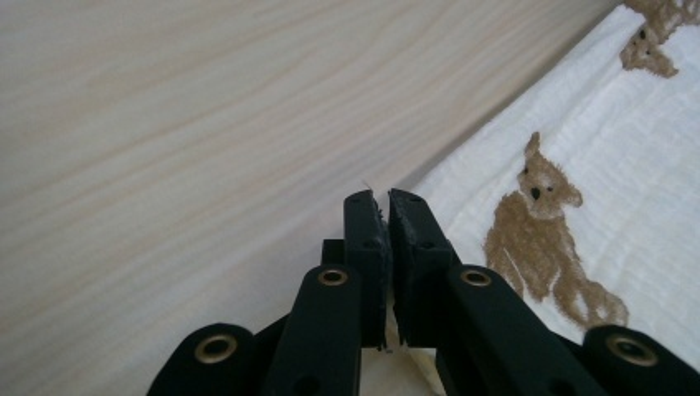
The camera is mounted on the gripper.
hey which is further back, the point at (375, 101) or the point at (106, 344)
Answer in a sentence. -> Checking the point at (375, 101) against the point at (106, 344), the farther from the camera turns out to be the point at (375, 101).
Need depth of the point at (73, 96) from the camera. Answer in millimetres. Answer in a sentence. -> The distance from the camera to the point at (73, 96) is 180 millimetres.
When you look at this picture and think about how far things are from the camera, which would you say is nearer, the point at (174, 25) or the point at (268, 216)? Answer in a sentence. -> The nearer to the camera, of the point at (174, 25) and the point at (268, 216), is the point at (268, 216).
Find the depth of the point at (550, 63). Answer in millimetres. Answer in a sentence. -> Measured from the camera, the point at (550, 63) is 215 millimetres away.
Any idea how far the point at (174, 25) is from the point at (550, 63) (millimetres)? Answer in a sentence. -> Going straight from the point at (174, 25) to the point at (550, 63) covers 227 millimetres.
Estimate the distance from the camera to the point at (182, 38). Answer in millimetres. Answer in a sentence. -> From the lens, the point at (182, 38) is about 207 millimetres away.
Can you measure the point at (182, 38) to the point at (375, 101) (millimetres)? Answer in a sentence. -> A string stretched from the point at (182, 38) to the point at (375, 101) would measure 120 millimetres.
